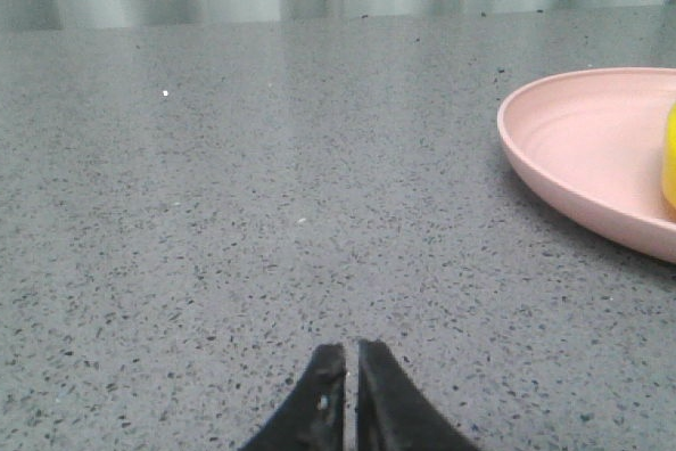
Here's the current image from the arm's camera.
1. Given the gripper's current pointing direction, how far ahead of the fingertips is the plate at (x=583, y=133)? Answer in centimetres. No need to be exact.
roughly 21 centimetres
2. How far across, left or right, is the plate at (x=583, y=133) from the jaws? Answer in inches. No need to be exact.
right 5 inches
